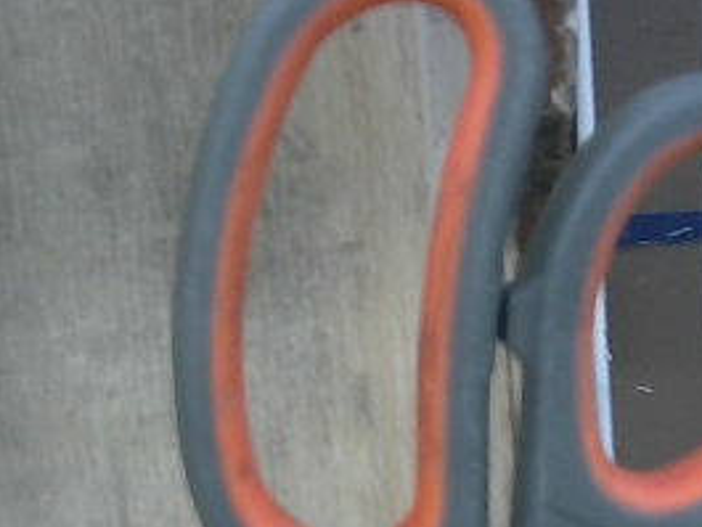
In this picture, how far from the camera is the scissors @ x=539, y=348 (centimetres)? Just the number.
13.0
When you look at this photo, can you tell me which of the two, pixel x=194, y=268 or pixel x=393, y=430, is positioned farther away from the camera that took it?
pixel x=393, y=430
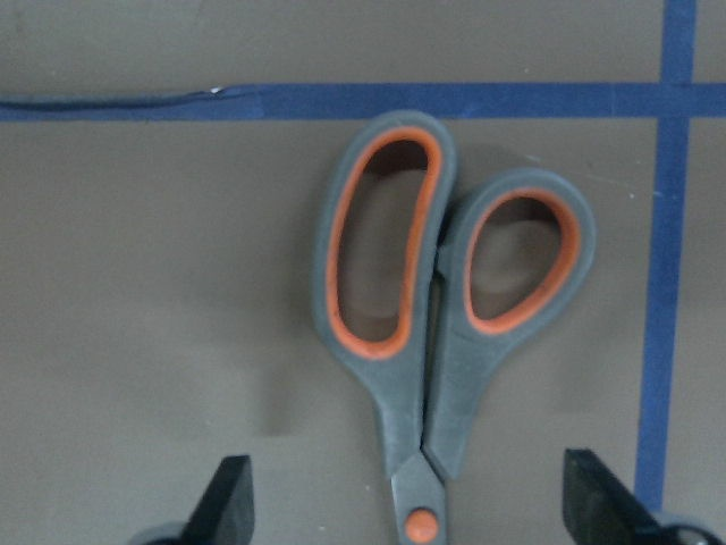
In this picture, how far from the camera is the scissors @ x=419, y=341 (centimetres)? Just the number.
14.7
